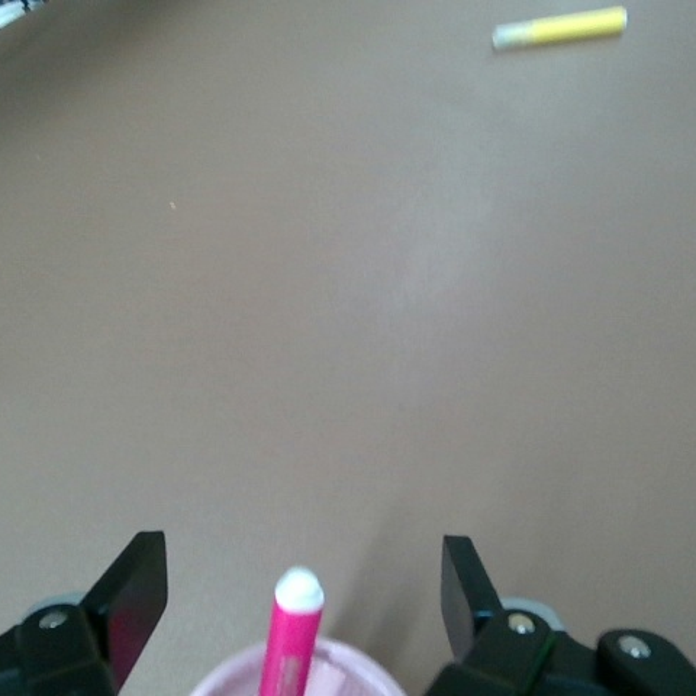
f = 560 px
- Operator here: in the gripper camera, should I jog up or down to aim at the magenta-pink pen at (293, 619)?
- down
